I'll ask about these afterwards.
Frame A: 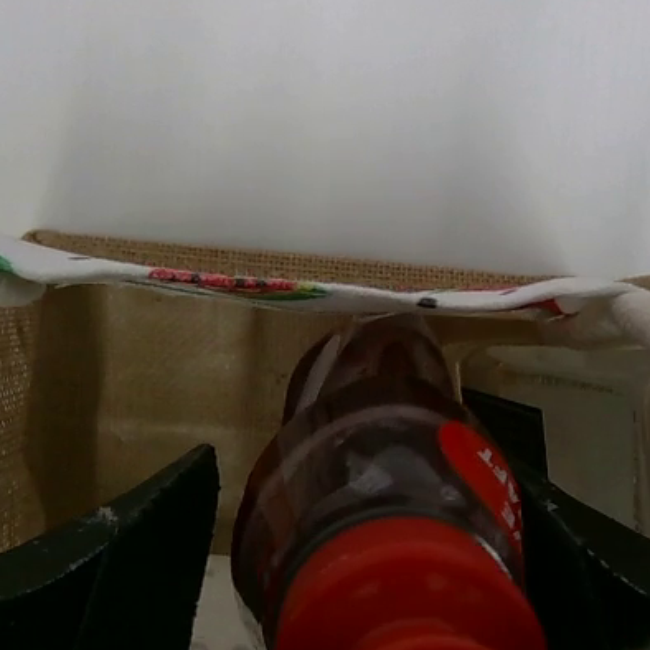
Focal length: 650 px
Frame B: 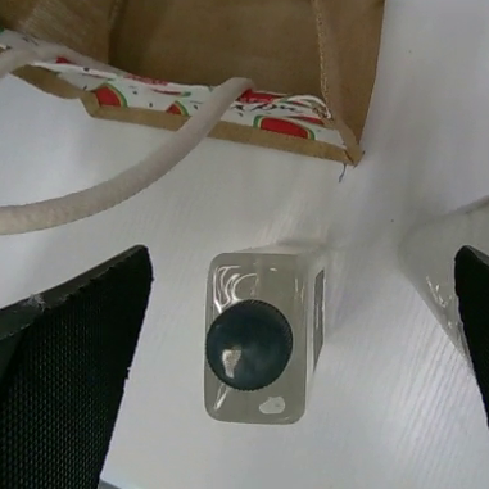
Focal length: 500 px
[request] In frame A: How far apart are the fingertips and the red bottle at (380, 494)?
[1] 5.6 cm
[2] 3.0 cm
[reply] 1
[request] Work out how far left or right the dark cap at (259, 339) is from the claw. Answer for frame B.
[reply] Left 1.7 cm.
